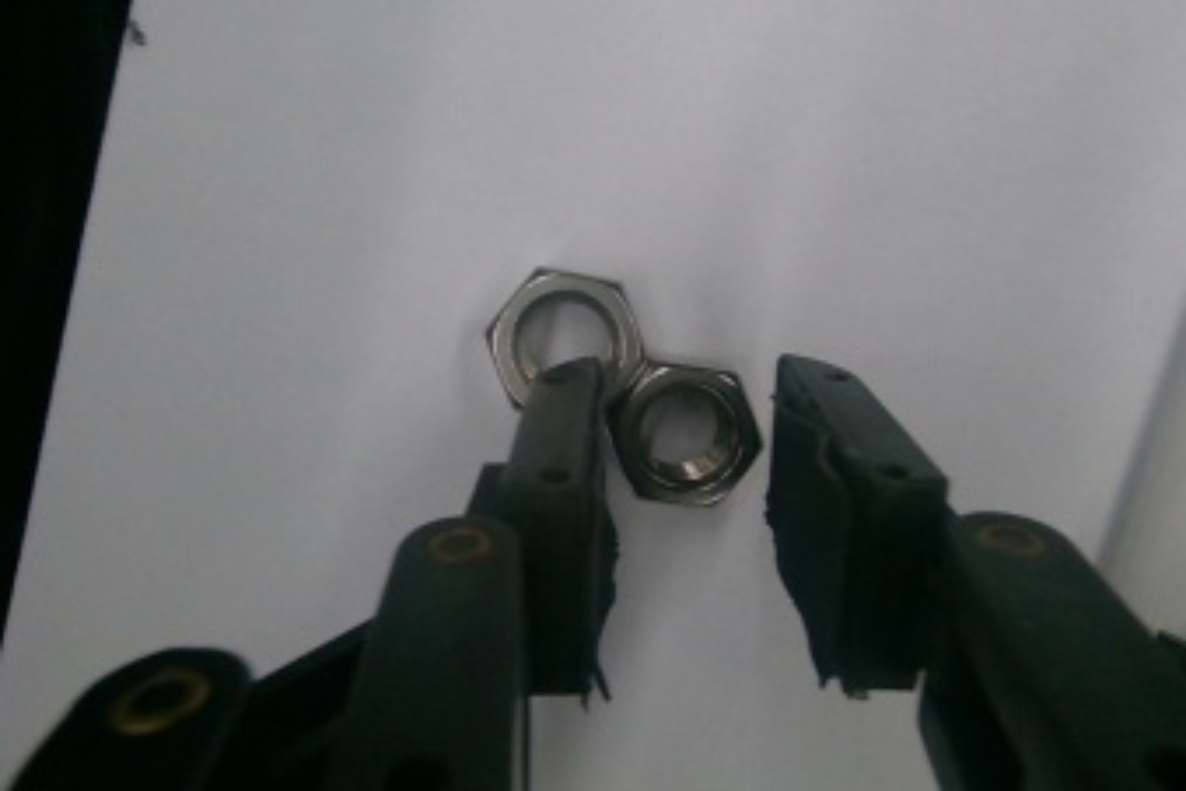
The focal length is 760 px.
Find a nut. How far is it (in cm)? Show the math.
Location: (690, 481)
Opposite edges: (685, 365), (685, 502)
Span in the image = 502 - 365 = 137 px
Real span ≈ 1.7 cm
Distance = focal length * real span / span in the image = 760 * 1.7 / 137 = 9.4 cm
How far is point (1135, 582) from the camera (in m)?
0.13
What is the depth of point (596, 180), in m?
0.12
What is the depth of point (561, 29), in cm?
11.4
